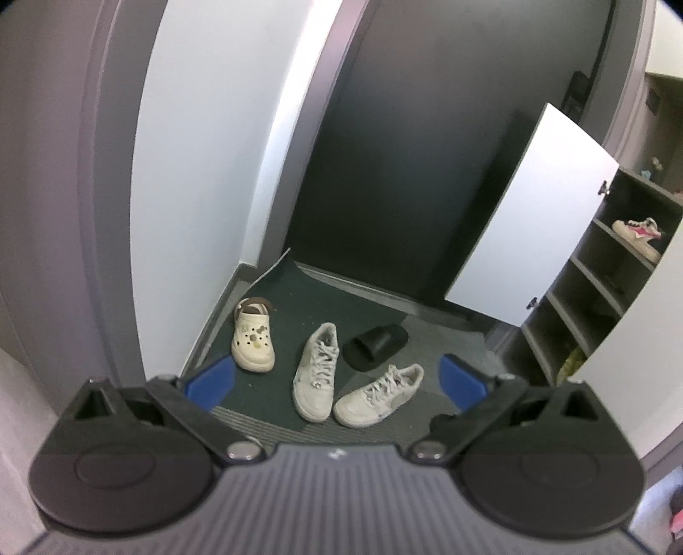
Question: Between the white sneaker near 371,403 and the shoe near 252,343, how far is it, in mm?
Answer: 330 mm.

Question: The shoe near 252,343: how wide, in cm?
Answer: 9.7 cm.

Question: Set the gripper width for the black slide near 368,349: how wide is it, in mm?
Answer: 107 mm.

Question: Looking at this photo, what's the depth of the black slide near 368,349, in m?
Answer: 0.932 m.

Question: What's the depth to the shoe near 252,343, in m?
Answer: 0.762 m.

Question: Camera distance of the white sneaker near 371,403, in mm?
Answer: 749 mm.

